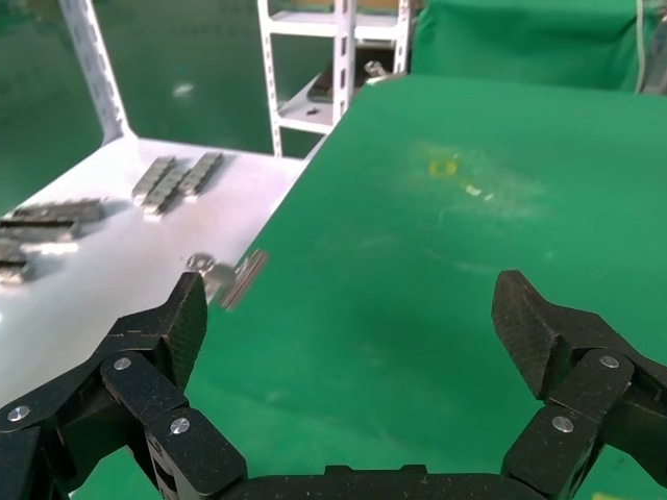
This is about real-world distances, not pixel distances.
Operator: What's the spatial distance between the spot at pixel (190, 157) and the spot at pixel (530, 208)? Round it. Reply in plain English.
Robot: The estimated distance from the spot at pixel (530, 208) to the spot at pixel (190, 157) is 21 inches.
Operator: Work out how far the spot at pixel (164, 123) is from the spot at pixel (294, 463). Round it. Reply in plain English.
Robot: The 3D distance between the spot at pixel (164, 123) and the spot at pixel (294, 463) comes to 104 inches.
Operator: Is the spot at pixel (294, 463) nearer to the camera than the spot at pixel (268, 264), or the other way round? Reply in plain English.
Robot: From the camera's viewpoint, the closer of the spot at pixel (268, 264) and the spot at pixel (294, 463) is the spot at pixel (294, 463).
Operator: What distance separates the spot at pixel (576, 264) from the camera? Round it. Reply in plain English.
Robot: Measured from the camera, the spot at pixel (576, 264) is 16 inches away.
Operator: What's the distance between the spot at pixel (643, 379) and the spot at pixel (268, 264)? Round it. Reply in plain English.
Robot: Taking depth into account, the spot at pixel (643, 379) and the spot at pixel (268, 264) are 13 inches apart.
